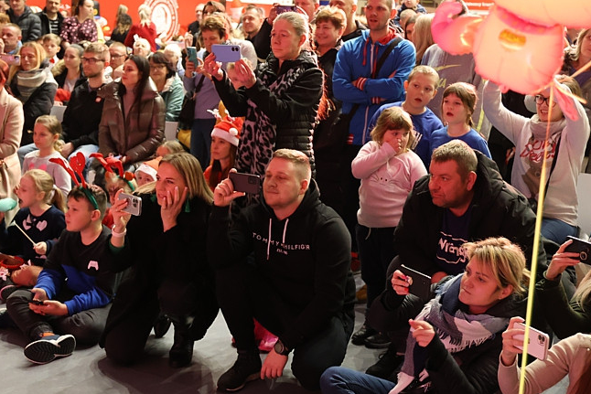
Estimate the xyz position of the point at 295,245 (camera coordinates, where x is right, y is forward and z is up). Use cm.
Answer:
(0, 318, -20)

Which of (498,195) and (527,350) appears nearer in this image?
(527,350)

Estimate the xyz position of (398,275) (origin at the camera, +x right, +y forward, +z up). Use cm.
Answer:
(35, 265, -27)

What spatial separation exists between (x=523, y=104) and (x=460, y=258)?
6.29ft

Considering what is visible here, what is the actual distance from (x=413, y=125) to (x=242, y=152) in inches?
33.8

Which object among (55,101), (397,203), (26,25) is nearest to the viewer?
(397,203)

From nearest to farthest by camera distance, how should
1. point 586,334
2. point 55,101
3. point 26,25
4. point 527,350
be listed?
point 527,350 < point 586,334 < point 55,101 < point 26,25

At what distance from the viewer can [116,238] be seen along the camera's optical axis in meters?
3.33

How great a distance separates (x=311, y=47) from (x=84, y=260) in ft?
5.16

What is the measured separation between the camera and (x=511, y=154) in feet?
13.7

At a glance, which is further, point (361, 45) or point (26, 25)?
point (26, 25)

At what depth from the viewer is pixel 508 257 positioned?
2532 millimetres

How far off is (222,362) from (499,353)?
131 centimetres

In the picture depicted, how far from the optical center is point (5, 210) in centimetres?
419

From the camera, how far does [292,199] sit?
123 inches

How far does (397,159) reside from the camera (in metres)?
3.61

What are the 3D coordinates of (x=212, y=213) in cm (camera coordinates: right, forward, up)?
(-34, 315, -7)

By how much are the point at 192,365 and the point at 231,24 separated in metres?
3.30

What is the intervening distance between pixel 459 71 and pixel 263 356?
2184mm

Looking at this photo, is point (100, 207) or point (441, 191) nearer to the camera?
point (441, 191)

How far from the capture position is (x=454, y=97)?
3568 millimetres

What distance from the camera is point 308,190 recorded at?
10.5 feet

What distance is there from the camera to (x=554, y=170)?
11.8 ft
